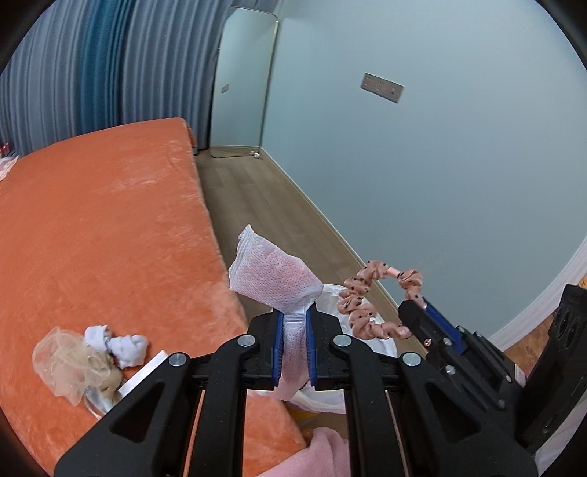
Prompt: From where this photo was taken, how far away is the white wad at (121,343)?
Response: Around 252 millimetres.

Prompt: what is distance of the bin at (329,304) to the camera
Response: Around 464 millimetres.

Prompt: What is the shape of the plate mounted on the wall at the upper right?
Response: The plate on the wall is rectangular.

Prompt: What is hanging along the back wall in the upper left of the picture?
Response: A blue-grey curtain

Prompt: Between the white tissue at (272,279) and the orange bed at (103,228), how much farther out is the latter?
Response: Around 342 millimetres.

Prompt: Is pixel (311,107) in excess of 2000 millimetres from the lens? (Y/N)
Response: N.

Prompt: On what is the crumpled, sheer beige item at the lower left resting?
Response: The crumpled, sheer beige item is resting on the orange-covered surface.

